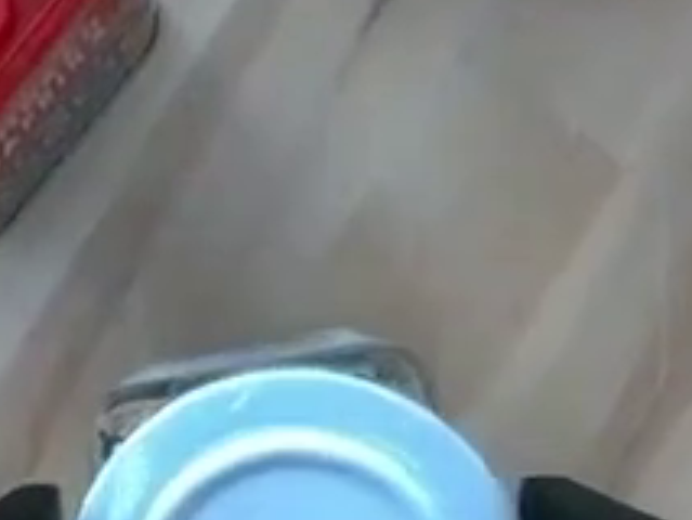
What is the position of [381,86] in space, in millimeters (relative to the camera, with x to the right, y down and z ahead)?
(6, -35, 224)

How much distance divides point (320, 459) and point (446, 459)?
1.2cm

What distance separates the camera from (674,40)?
0.234 meters

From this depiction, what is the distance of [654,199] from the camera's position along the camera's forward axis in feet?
0.764

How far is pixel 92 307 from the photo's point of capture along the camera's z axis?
0.700 ft

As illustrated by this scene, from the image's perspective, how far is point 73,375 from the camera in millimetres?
213

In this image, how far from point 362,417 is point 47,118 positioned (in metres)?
0.097

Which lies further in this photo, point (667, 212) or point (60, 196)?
point (667, 212)

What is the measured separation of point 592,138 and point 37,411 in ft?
0.422

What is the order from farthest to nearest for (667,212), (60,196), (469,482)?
(667,212) → (60,196) → (469,482)

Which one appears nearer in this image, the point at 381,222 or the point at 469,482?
the point at 469,482

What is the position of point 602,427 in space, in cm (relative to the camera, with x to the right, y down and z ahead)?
(5.3, 3.6, 23.0)

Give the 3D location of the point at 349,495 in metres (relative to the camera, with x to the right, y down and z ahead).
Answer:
(0.000, 0.022, 0.096)

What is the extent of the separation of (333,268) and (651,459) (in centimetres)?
7.9

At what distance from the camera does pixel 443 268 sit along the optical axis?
0.225 metres

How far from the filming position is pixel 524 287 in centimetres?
22.8

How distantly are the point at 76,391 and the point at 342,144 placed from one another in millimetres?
75

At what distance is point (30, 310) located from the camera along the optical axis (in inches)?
8.32

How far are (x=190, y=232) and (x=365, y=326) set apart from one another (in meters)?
0.041

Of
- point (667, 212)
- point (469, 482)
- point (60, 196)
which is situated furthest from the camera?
point (667, 212)

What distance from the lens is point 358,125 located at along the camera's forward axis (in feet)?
0.732

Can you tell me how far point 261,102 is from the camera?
0.220 m
